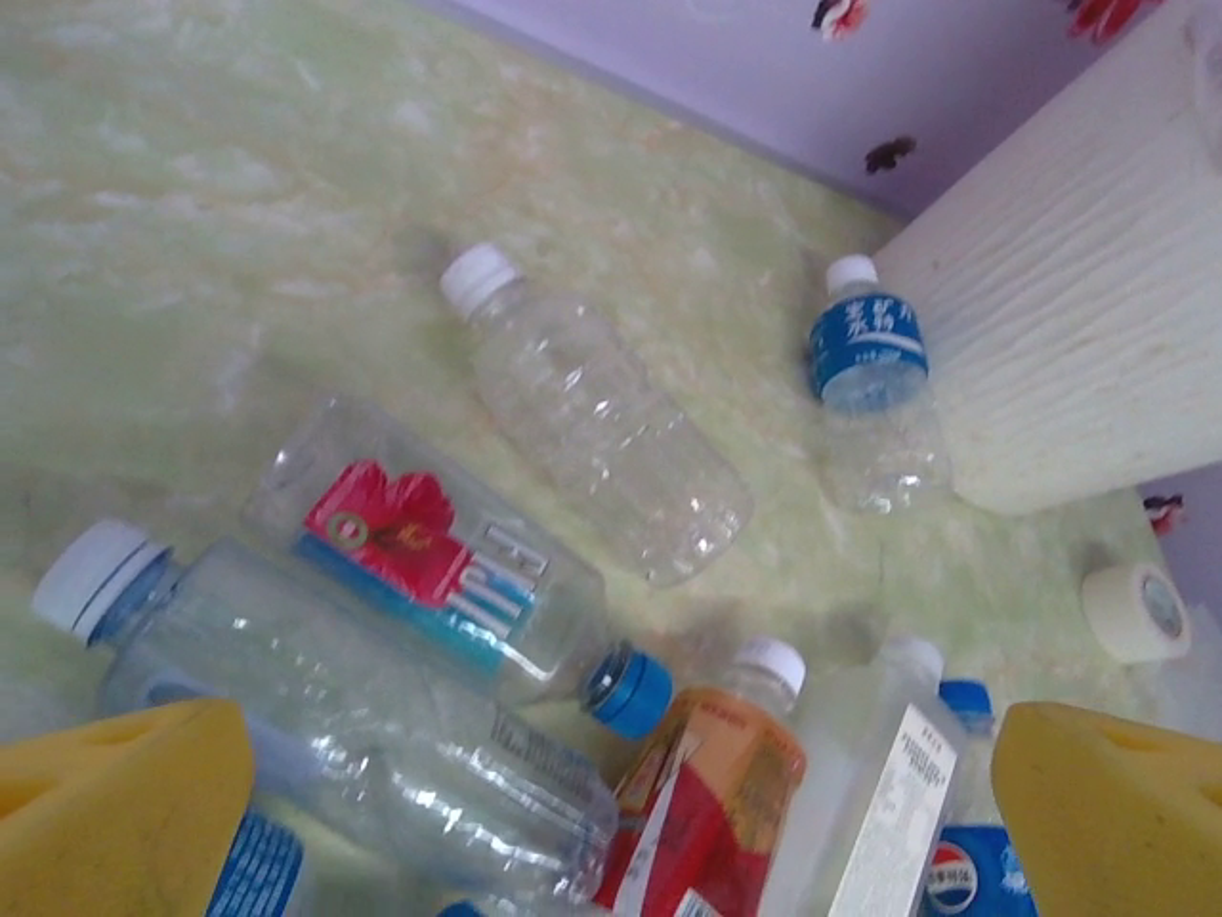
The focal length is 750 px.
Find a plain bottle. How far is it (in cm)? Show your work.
Location: (566, 390)
Edge pixels: (456, 259), (711, 559)
Apparent size = sqrt((711 - 456)**2 + (559 - 259)**2) = 394 px
Real size ~ 16.1 cm
Distance from the camera = focal length * real size / apparent size = 750 * 16.1 / 394 = 30.6 cm
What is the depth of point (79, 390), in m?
0.254
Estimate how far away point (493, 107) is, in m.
0.415
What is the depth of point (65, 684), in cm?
22.1
